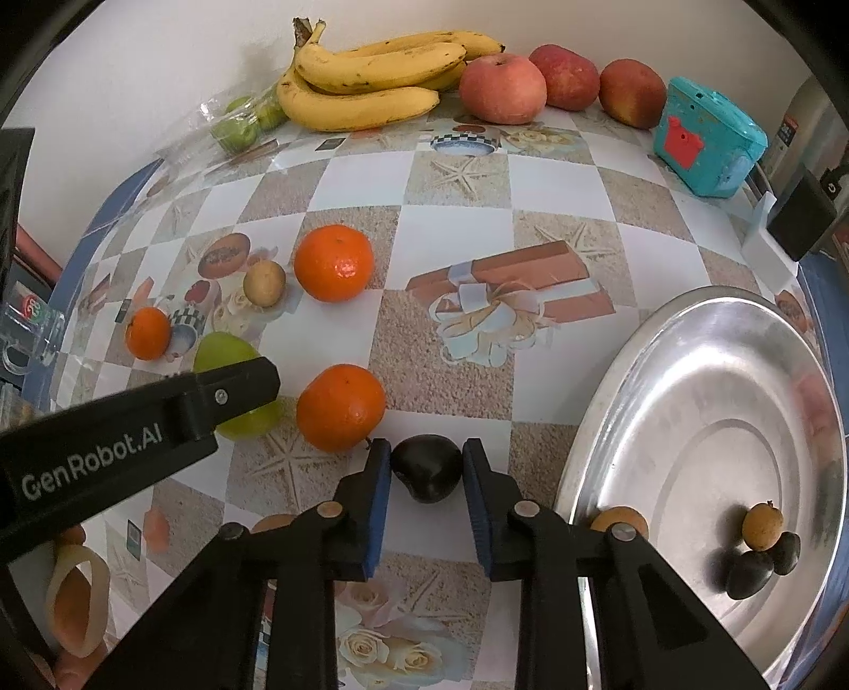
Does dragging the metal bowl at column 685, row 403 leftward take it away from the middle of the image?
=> No.
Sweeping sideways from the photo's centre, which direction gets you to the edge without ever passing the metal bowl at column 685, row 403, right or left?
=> Left.
